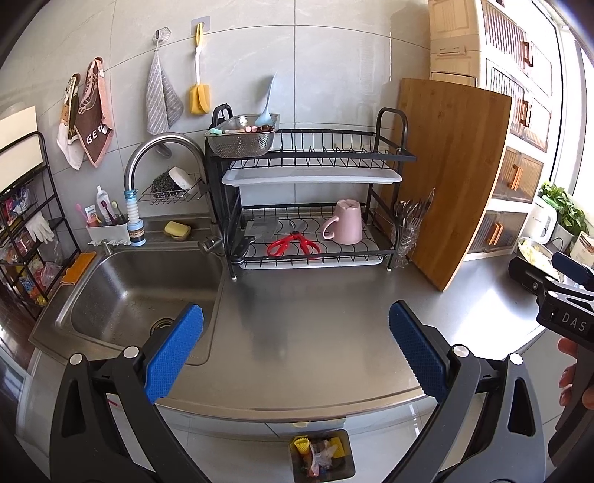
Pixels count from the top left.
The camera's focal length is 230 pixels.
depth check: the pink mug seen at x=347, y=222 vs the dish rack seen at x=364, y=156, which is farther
pink mug
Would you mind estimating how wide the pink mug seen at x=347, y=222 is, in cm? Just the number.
9.6
